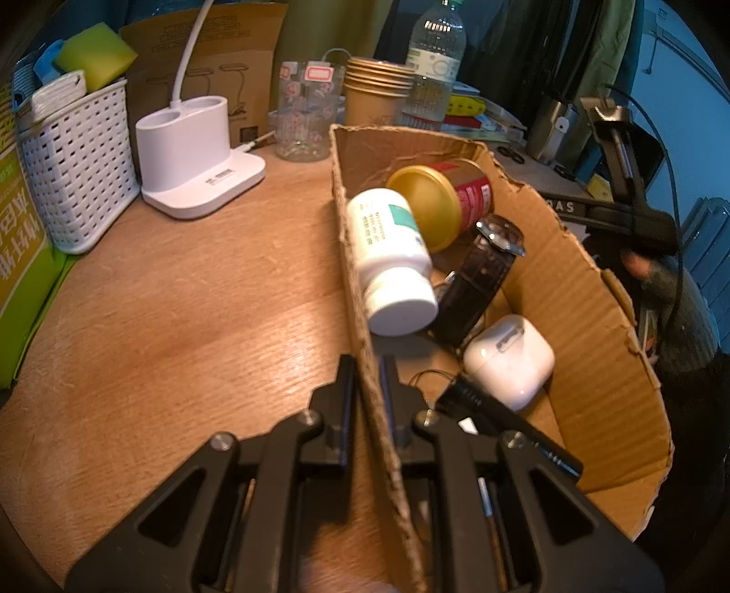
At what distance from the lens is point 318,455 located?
0.068m

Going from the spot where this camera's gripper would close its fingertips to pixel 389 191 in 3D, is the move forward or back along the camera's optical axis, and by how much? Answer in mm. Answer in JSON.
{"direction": "forward", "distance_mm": 23}

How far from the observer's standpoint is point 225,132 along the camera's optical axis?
0.202 metres

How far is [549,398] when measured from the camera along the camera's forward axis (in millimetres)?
132

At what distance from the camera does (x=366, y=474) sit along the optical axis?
104 millimetres

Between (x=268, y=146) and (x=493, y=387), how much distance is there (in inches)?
12.36

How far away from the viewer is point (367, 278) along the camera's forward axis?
0.130 metres

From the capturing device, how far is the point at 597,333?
106mm

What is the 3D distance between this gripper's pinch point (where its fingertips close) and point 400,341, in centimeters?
2.7

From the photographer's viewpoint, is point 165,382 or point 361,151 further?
point 361,151

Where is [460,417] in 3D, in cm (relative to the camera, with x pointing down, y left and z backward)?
(5.3, -4.3, -10.9)

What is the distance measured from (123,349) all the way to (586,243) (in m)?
0.320

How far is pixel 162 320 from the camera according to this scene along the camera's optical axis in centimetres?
12.6

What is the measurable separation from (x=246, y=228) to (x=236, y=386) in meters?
0.114

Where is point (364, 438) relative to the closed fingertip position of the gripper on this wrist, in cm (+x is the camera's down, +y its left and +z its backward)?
(2.9, -0.2, 1.8)

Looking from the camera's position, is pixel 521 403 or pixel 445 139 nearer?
pixel 521 403

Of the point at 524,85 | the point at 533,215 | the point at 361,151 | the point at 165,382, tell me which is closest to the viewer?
the point at 165,382

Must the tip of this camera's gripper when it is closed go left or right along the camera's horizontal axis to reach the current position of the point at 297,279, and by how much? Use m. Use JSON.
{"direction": "left", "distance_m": 0.038}

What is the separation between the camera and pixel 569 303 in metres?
0.126

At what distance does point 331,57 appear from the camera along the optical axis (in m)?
0.300

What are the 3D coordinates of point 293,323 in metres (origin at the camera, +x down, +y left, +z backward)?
(0.015, 0.036, -0.144)

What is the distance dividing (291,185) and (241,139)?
107 millimetres

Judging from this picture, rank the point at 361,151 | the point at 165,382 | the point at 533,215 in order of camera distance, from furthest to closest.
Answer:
the point at 361,151, the point at 533,215, the point at 165,382

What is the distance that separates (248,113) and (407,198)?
214 mm

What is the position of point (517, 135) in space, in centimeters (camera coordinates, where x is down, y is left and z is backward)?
(-37.2, -36.4, -50.2)

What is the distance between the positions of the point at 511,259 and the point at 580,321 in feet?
0.197

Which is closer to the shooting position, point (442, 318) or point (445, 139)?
point (442, 318)
